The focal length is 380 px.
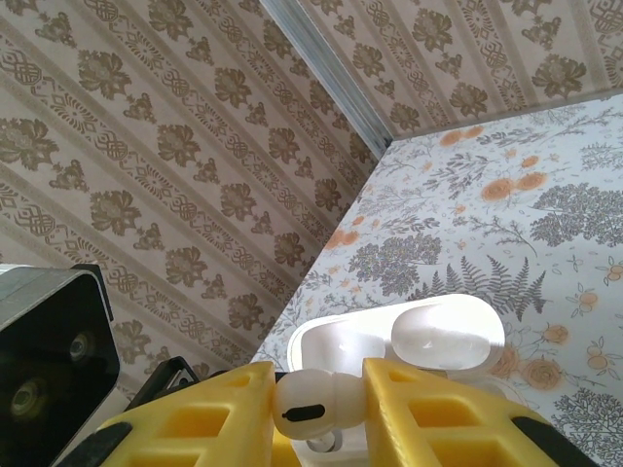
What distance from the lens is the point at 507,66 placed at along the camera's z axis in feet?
1.875

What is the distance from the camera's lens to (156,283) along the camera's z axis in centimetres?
58.9

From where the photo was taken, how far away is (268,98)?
0.693 meters

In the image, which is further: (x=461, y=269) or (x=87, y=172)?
(x=87, y=172)

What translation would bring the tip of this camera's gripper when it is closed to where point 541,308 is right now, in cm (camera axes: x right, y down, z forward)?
(21.7, 3.7, 26.9)

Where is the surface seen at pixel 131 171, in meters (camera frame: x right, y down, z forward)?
(-0.272, -0.092, 0.563)

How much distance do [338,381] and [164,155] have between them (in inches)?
22.80

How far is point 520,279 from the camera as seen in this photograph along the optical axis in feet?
1.302

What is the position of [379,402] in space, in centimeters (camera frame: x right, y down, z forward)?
(1.2, 3.2, 7.2)

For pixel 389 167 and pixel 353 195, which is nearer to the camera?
pixel 389 167

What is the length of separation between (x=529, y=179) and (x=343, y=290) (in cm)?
29.1

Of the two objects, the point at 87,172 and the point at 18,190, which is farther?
the point at 87,172

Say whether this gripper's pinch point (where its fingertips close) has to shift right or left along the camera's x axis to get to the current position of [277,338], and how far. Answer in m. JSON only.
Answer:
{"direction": "left", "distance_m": 0.058}

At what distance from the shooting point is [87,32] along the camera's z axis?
0.522 metres

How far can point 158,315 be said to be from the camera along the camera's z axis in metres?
0.592

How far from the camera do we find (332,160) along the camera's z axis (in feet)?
2.573

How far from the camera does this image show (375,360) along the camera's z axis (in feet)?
0.291

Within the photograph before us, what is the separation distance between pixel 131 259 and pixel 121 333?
111 millimetres

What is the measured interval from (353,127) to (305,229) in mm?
250

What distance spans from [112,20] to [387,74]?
1.508ft

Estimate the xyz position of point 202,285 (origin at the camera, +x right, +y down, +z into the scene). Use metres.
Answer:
(-0.186, 0.087, 0.633)

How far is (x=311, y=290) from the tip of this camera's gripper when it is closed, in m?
0.533

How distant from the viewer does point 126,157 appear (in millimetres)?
558

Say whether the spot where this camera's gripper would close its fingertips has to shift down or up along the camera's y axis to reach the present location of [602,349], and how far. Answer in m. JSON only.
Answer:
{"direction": "down", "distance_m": 0.060}

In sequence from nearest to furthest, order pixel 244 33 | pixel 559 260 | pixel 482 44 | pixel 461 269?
pixel 559 260
pixel 461 269
pixel 482 44
pixel 244 33

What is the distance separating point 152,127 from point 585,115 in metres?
0.607

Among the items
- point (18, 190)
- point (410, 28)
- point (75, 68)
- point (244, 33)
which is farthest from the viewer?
point (244, 33)
